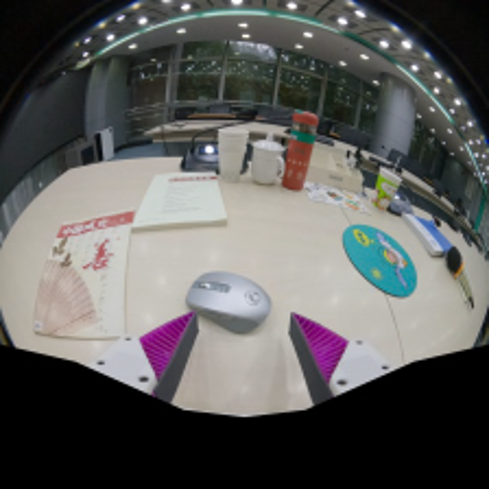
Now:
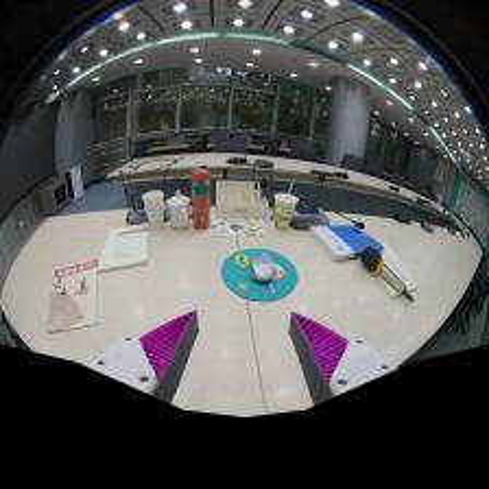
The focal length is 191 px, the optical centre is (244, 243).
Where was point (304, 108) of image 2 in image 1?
[347, 98]
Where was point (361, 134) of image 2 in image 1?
[407, 133]
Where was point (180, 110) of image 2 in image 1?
[223, 82]
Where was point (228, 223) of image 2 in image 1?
[323, 190]
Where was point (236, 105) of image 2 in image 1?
[283, 84]
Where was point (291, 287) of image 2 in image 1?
[414, 280]
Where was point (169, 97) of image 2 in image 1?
[210, 70]
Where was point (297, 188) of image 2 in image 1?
hidden
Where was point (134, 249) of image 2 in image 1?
[200, 201]
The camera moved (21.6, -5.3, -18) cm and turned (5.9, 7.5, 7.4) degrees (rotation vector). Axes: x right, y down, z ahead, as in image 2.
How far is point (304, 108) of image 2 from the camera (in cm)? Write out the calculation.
Same point in image 1: (347, 98)
Lens distortion: too large to triangulate
Estimated depth ~ 453.1 cm
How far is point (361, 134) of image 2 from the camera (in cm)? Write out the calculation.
Same point in image 1: (407, 133)
Lens distortion: too large to triangulate
Estimated depth ~ 312.5 cm
